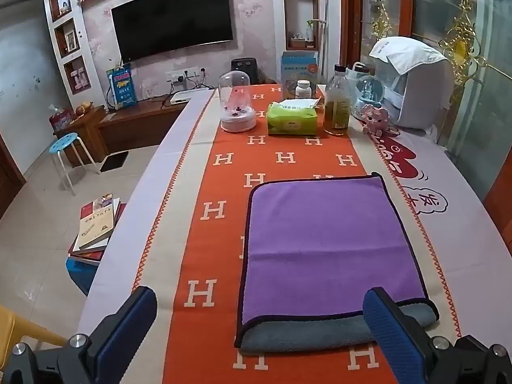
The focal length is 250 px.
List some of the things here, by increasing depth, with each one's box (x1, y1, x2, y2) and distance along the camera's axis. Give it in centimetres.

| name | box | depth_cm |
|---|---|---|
| purple cloth | [237, 174, 427, 344] | 39.5 |
| glass bottle | [323, 65, 351, 136] | 58.3 |
| pink plush toy | [361, 105, 390, 137] | 61.9 |
| green tissue pack | [266, 102, 317, 136] | 61.9 |
| clear dome container | [218, 70, 256, 133] | 66.4 |
| book | [73, 198, 120, 252] | 66.9 |
| book | [68, 198, 126, 266] | 67.5 |
| white plastic bottle | [295, 80, 312, 99] | 71.3 |
| blue cardboard box | [281, 51, 318, 99] | 71.5 |
| book | [78, 204, 114, 249] | 71.6 |
| blue round stool | [49, 133, 100, 196] | 160.0 |
| black speaker | [231, 57, 259, 85] | 180.3 |

